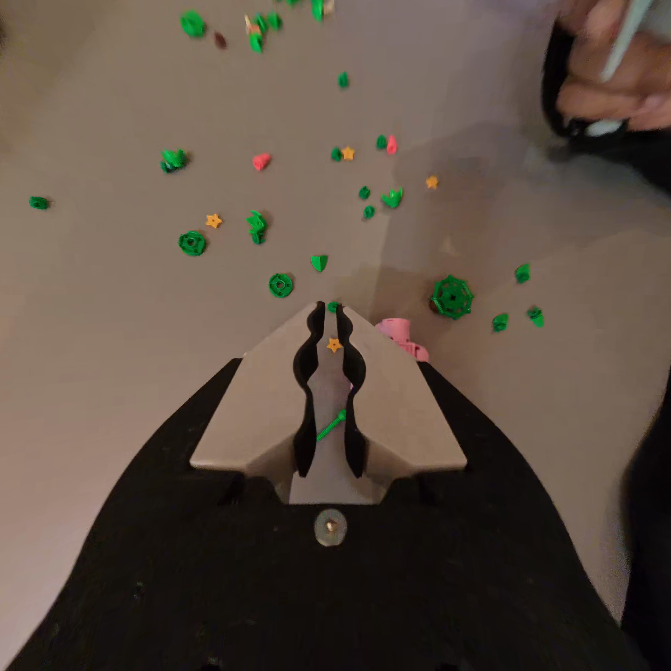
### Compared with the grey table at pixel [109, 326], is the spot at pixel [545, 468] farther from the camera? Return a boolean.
true

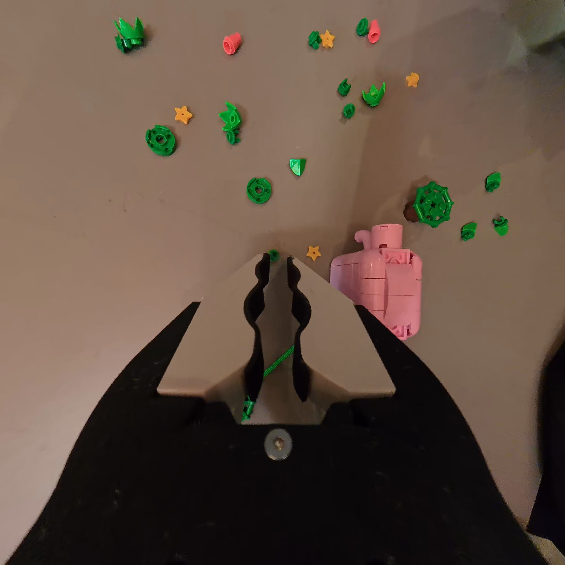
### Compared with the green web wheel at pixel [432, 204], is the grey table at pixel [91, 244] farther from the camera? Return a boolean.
false

